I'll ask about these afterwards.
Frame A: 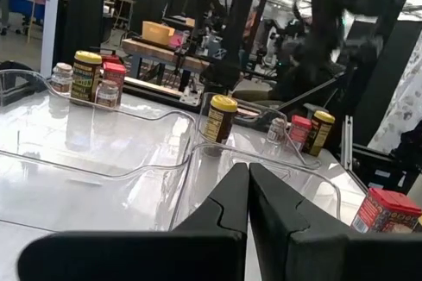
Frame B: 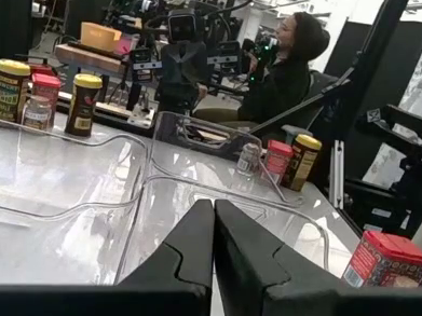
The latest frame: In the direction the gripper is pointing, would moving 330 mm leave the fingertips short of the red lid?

no

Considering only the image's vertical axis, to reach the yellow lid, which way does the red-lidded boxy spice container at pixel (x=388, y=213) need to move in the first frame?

up

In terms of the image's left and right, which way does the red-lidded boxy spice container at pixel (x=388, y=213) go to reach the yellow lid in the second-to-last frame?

left

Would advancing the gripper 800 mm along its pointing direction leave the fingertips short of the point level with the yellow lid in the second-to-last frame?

no

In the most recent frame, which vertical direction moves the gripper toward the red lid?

down

